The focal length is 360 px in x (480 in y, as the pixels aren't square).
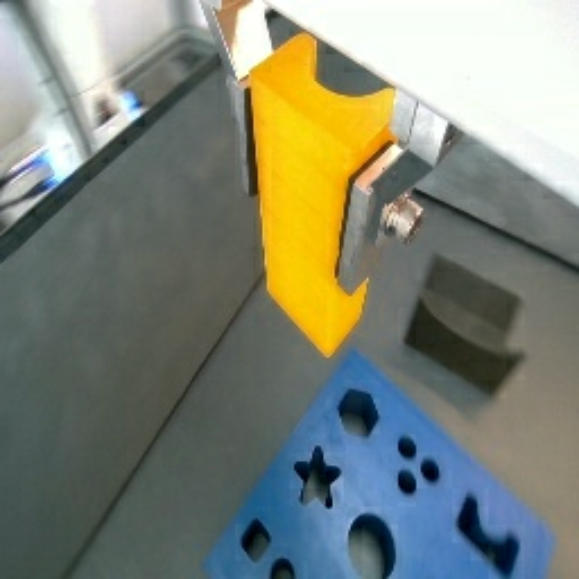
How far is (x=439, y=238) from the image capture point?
1.852 feet

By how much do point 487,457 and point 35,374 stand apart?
48.8cm

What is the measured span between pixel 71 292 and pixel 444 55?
0.392 m

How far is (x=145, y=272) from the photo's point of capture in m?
0.418

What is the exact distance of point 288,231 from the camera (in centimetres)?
15.6

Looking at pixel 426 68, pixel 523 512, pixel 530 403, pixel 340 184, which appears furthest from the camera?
pixel 530 403

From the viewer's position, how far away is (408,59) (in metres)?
0.076

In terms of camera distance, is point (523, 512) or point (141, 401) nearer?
point (523, 512)

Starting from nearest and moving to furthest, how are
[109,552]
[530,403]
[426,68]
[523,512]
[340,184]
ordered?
[426,68] < [340,184] < [523,512] < [109,552] < [530,403]

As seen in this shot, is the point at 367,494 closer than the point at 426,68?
No

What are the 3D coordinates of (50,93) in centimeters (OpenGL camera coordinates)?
(-32.7, 20.9, -49.3)

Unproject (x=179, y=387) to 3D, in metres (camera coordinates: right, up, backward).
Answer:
(-0.127, -0.089, -0.436)

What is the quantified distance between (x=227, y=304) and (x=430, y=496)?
296 millimetres

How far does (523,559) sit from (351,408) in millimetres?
186

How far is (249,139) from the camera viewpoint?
0.461 ft

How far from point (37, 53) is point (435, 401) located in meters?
0.620

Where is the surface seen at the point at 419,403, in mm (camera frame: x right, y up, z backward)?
(168, -103, -435)

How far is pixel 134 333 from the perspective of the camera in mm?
406

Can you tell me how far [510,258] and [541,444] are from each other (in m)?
0.223

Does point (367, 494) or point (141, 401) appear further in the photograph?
point (141, 401)

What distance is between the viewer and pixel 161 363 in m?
0.423

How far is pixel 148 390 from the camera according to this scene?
0.411m

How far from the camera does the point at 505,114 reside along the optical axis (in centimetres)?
6.8
